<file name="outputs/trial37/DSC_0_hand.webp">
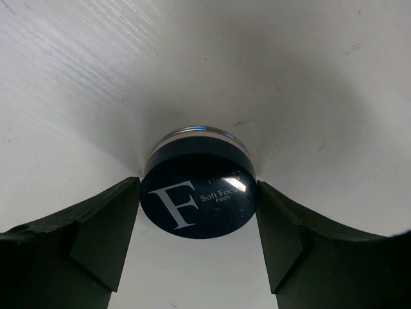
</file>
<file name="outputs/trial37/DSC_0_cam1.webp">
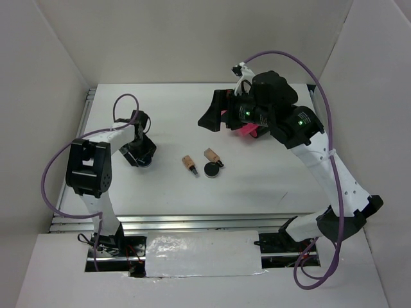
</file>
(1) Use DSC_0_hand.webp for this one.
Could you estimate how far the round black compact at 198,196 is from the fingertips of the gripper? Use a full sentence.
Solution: The gap from the gripper tips to the round black compact at 198,196 is around 2.0cm.
